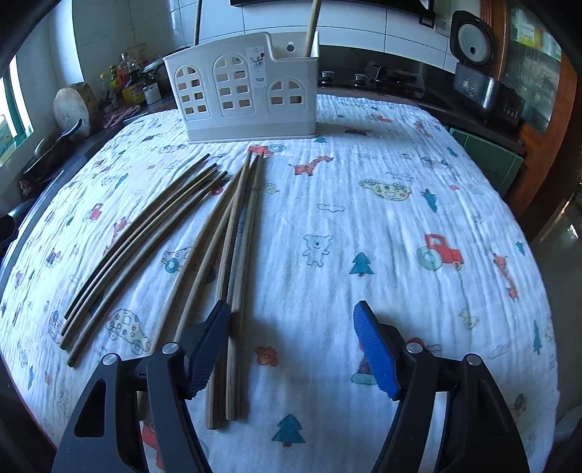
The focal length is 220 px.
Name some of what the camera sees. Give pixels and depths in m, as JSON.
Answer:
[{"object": "chopsticks", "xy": [240, 262], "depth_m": 0.148}, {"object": "white holder", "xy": [247, 95], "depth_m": 0.217}]

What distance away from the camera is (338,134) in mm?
268

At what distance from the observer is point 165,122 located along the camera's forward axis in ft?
1.261

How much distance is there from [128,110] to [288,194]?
2.892 ft

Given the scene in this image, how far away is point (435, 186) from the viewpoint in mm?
196

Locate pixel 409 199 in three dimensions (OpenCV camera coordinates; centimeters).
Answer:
(11.0, -4.5, 18.3)

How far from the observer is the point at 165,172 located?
233mm

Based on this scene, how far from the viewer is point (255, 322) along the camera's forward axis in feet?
0.412

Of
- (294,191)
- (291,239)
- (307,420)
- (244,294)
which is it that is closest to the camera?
(307,420)

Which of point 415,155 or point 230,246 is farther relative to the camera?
point 415,155

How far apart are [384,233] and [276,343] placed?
0.111 meters

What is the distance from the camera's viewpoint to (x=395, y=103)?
1.234 ft

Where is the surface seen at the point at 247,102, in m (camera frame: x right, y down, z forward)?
(-0.052, -0.175, 0.226)

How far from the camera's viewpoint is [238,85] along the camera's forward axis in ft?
0.678

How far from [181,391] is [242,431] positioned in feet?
0.190

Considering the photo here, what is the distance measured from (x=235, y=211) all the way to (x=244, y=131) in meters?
0.147

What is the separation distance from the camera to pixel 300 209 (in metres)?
0.179
